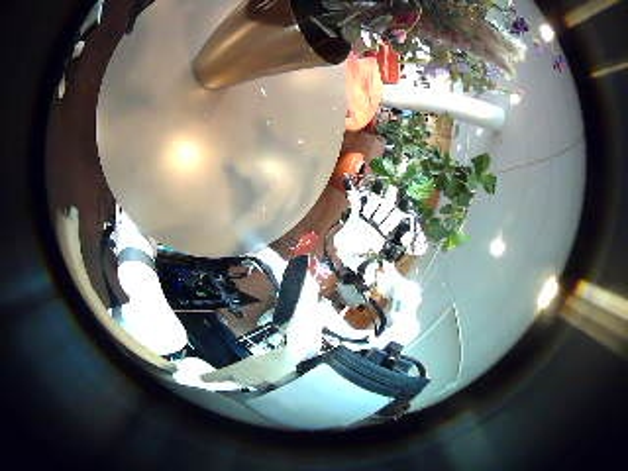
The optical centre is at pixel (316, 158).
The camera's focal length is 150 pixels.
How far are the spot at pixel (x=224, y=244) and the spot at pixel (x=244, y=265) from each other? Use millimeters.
approximately 242 mm
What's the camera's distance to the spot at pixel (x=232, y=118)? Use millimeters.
approximately 336 mm
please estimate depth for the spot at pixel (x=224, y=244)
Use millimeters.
approximately 382 mm
